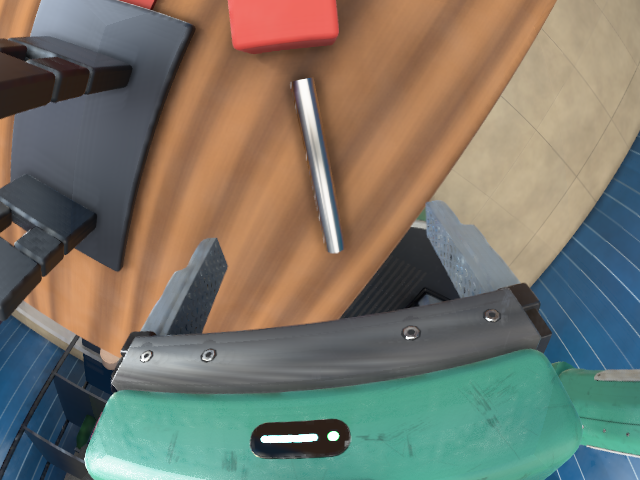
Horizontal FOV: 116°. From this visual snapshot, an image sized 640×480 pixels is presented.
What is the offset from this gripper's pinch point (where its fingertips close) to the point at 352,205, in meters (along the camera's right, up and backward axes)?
(0.024, 0.024, -0.078)

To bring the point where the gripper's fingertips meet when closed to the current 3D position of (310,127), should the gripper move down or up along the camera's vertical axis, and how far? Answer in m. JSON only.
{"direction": "up", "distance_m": 0.071}

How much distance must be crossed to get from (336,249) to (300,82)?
0.411 feet

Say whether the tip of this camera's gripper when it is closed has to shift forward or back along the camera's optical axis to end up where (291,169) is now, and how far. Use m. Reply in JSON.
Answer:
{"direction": "forward", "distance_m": 0.064}

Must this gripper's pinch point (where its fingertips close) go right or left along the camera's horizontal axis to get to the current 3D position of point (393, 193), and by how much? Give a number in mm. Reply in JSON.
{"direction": "right", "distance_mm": 56}

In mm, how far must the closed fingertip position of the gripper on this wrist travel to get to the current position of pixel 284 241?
99

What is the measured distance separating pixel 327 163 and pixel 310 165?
0.039ft

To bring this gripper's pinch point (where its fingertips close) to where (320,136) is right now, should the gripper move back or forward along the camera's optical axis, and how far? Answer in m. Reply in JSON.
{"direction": "forward", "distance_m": 0.038}

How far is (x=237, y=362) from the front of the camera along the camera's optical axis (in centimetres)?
7.1

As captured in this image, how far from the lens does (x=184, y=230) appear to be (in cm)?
25.3

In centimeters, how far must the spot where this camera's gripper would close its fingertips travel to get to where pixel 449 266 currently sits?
6.7

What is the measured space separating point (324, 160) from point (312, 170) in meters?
0.011

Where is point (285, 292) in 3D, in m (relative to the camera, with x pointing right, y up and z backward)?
(-0.031, -0.048, -0.285)

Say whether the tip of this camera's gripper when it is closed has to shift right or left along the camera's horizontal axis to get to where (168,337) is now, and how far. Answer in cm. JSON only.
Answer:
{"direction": "left", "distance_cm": 4.5}

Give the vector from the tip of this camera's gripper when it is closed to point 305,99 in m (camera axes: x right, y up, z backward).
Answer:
(-0.010, 0.087, -0.024)

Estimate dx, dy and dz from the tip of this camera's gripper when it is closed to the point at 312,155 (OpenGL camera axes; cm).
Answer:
(-0.6, 5.4, -4.3)

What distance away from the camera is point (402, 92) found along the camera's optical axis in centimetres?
20.0

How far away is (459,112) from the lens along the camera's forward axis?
0.672 ft

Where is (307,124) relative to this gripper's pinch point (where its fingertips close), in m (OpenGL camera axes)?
(-0.009, 0.073, -0.032)

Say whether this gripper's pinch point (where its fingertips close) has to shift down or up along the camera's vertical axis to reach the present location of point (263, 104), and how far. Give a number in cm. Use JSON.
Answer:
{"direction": "up", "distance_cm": 9.2}
